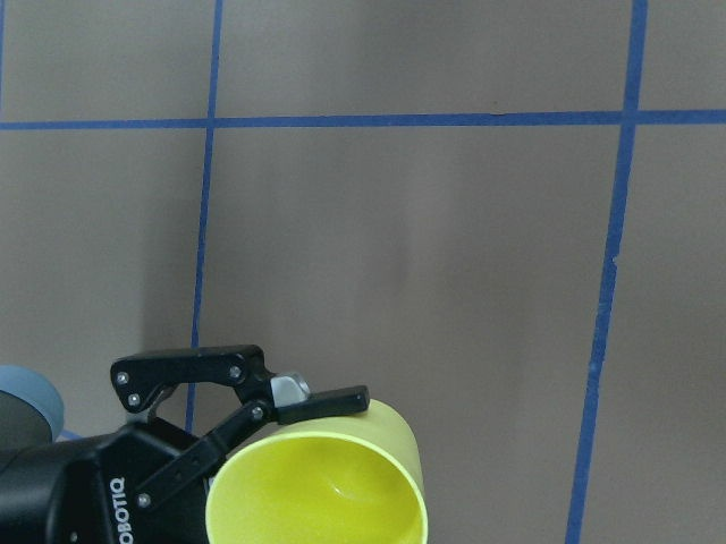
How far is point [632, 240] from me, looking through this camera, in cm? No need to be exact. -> 38 centimeters
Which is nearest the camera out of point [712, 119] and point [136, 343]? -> Point [712, 119]
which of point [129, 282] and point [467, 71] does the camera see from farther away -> Point [129, 282]
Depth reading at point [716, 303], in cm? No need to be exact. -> 36 centimeters
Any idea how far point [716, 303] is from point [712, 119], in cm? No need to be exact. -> 13 centimeters
